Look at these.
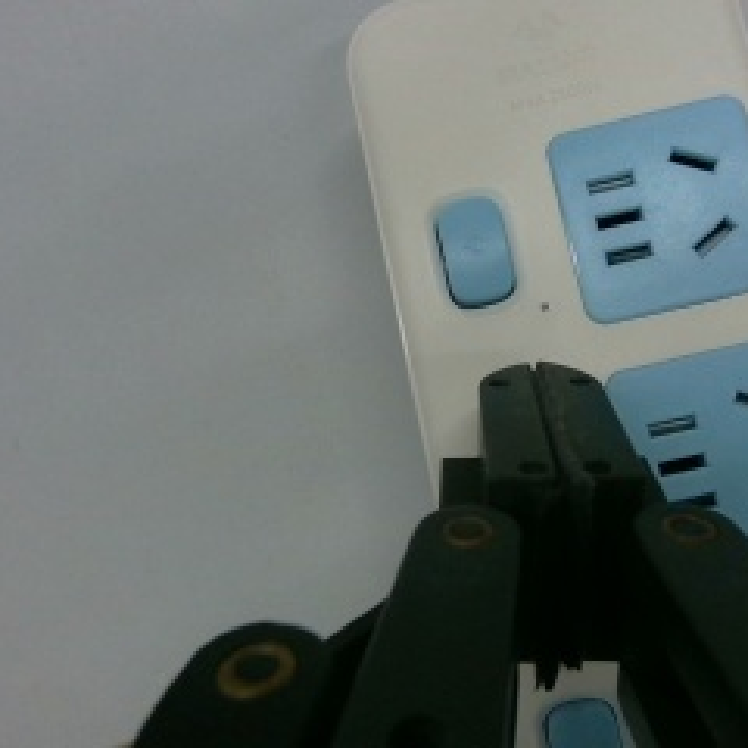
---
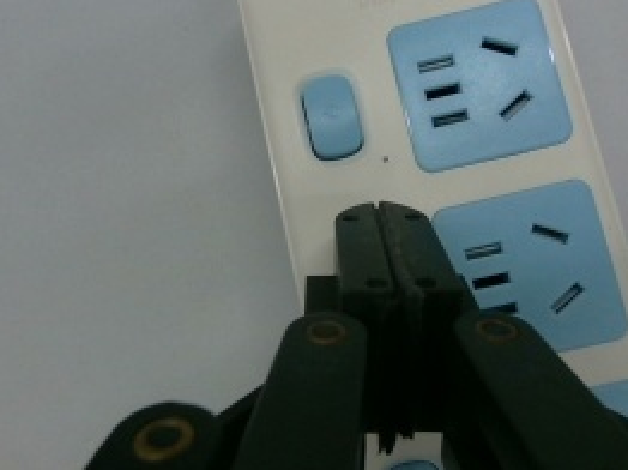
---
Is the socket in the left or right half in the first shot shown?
right
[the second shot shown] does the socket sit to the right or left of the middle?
right
